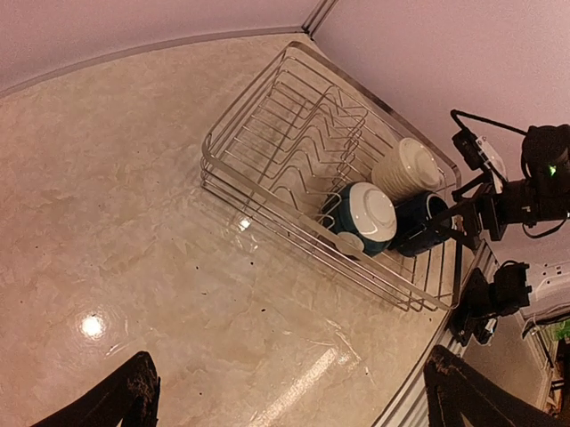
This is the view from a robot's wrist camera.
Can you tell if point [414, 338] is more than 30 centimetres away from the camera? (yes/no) Yes
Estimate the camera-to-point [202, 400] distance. Point [202, 400] is at a depth of 30.1 centimetres.
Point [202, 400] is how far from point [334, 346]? Point [334, 346] and point [202, 400] are 19.1 centimetres apart.
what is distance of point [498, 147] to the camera The camera sees point [498, 147] at a depth of 58.4 centimetres.
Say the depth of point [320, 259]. The depth of point [320, 259] is 45.0 centimetres.
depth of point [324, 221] The depth of point [324, 221] is 45.1 centimetres.
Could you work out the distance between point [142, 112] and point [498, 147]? distance from point [142, 112] to point [498, 147] is roughly 70.8 centimetres
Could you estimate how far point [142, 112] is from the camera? From the lens, point [142, 112] is about 41.5 centimetres away.
